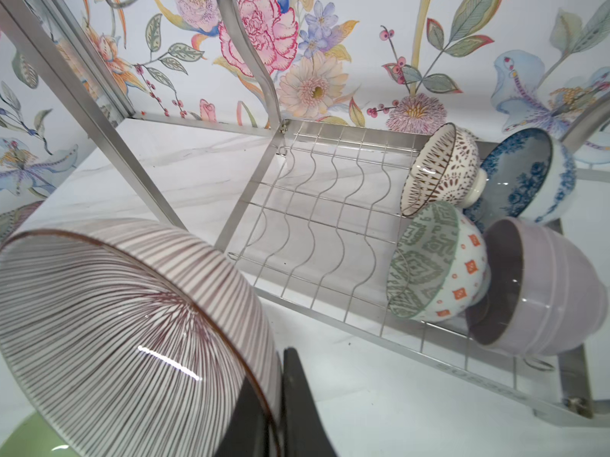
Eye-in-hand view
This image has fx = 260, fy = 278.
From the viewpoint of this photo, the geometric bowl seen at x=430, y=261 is 32.4cm away.
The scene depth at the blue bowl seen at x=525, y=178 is 34.5cm.
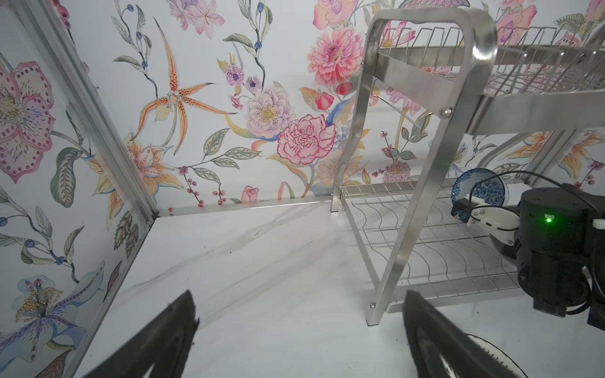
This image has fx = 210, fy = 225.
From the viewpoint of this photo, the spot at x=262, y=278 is 43.6cm away.
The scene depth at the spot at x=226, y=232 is 52.5cm.
